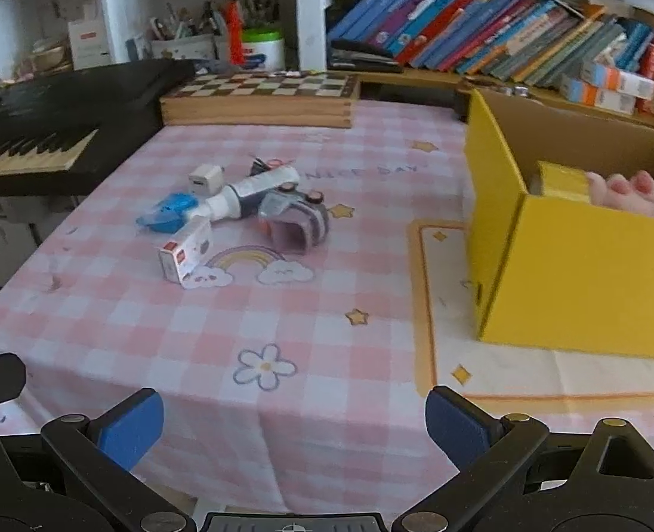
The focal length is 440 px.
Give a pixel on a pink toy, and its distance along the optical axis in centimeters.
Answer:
(629, 191), 34.0 centimeters

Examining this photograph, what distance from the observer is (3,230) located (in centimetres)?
106.1

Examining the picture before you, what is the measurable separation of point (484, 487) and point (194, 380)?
0.24 m

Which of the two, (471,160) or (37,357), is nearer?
(37,357)

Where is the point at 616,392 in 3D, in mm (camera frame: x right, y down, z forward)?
(205, 85, 256)

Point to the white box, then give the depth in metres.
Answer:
[187,251], 0.343 metres

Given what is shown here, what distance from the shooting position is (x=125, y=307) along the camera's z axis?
1.050 ft

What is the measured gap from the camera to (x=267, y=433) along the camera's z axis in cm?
26.7

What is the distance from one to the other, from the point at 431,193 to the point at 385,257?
12.6 cm

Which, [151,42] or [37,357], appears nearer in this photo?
[37,357]

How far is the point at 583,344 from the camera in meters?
0.28

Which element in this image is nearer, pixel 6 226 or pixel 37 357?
pixel 37 357

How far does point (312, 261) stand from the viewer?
364mm

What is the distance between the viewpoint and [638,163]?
381 millimetres

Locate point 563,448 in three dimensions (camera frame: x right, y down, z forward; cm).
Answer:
(4.7, 3.5, 7.3)

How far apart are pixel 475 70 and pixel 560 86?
168 millimetres

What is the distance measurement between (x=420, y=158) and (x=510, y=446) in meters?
0.49

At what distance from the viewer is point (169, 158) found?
1.737ft

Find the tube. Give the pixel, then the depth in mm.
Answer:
(247, 196), 400 mm

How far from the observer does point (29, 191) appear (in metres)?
0.53
